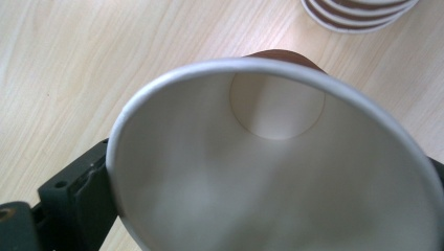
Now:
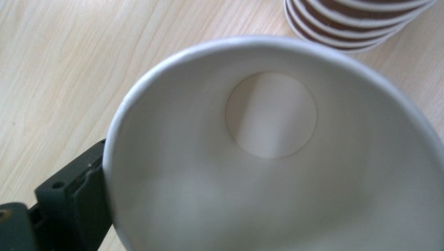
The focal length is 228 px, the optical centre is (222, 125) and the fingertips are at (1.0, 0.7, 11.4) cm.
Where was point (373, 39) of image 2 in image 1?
[383, 16]
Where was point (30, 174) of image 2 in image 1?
[62, 140]
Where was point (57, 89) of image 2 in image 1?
[86, 64]
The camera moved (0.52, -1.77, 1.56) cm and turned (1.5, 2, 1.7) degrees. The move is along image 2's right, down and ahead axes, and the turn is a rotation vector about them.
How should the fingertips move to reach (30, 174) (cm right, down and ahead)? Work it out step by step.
In image 1: (62, 140)
Lens distortion: small
Without the rotation = (62, 140) rotated by (-1.5, -2, -1.7) degrees = (50, 151)
Parallax in y = 151 − 174 = -23 px
Pixels from centre = 151 − 125 = 26 px
Depth = (focal length × move down − pixels from centre × move ahead) ÷ parallax = (228 × (-1.77) − 26 × 1.56) ÷ (-23) = (-403.56 − 40.56) ÷ (-23) = -444.12 ÷ (-23) = 19.3 cm
Right of the camera ≈ -16.4 cm
Down from the camera ≈ 4.1 cm
Offset = (right, down, depth) − fingertips = (-16.4, 4.1, 19.3) − (1.0, 0.7, 11.4) = (-17.4, 3.4, 7.9) cm
Between the fingers? no
